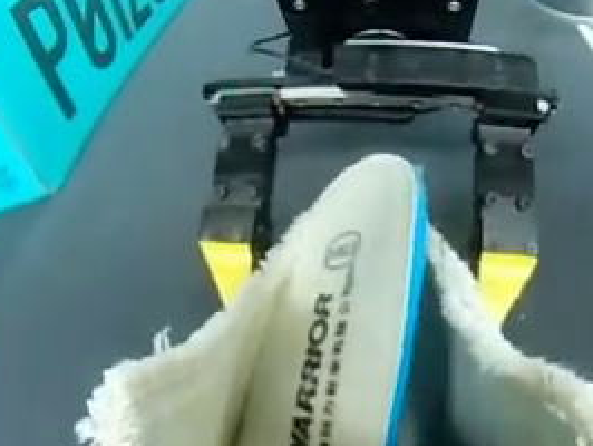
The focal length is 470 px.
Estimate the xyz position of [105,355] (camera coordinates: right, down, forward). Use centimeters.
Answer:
(-9.2, 5.8, 20.5)

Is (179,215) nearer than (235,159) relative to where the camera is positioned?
No

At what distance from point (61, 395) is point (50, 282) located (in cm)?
7.4

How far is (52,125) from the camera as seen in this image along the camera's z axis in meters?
0.309

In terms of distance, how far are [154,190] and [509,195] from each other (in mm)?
197

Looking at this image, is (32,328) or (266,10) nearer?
(32,328)

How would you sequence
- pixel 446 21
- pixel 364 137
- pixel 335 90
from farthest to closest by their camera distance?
pixel 364 137, pixel 335 90, pixel 446 21

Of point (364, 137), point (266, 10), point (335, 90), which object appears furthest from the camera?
point (266, 10)

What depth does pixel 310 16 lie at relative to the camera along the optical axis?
165 mm

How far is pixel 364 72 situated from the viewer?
167mm

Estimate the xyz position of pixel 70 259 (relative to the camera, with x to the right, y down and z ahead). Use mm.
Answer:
(-132, 15, 253)

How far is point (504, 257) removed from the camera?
14.9 centimetres

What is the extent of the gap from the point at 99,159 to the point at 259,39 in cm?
16.6

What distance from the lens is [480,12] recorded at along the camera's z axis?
373 mm

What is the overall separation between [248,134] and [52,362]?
0.482 feet

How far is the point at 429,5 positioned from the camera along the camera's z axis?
15.2 centimetres

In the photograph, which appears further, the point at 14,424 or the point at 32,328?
the point at 32,328

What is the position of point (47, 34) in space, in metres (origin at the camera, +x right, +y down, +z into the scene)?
(-0.185, -0.147, 0.295)

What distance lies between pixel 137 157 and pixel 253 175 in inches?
6.14

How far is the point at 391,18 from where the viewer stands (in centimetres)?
16.1

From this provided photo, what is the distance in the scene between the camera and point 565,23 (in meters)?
0.355

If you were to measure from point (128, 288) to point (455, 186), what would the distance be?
0.570ft

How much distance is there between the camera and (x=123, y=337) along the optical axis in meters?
0.210
